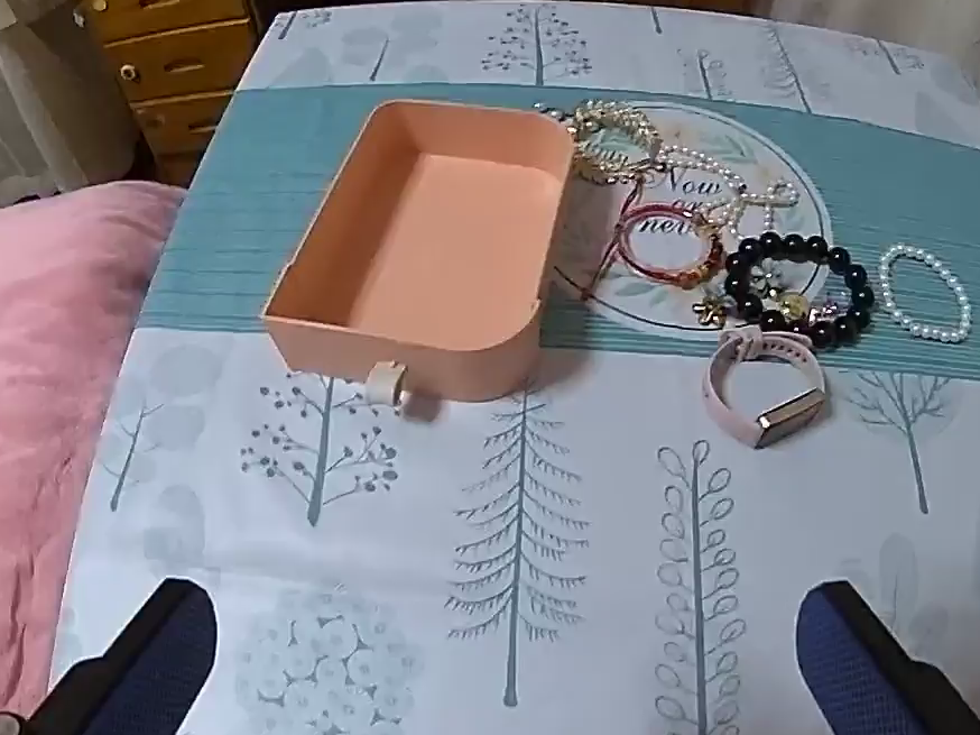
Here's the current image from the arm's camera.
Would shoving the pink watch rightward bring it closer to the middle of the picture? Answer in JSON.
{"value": "no"}
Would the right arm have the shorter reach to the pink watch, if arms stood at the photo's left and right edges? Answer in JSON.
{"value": "yes"}
